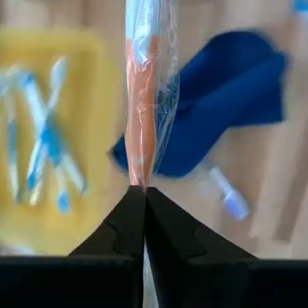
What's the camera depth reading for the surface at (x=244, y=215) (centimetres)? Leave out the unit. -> 32.5
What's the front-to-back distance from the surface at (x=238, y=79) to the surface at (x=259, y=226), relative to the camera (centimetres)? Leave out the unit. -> 4.9
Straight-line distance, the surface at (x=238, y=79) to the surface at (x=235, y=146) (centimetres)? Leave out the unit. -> 7.5
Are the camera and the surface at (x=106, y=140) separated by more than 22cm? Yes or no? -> Yes
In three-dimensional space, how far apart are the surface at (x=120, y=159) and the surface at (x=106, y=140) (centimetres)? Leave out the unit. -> 5.1
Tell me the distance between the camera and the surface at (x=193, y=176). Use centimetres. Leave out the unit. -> 33.4
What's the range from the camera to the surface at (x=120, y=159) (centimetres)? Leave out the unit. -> 30.2
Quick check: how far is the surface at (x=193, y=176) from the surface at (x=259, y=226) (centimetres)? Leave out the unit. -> 9.3
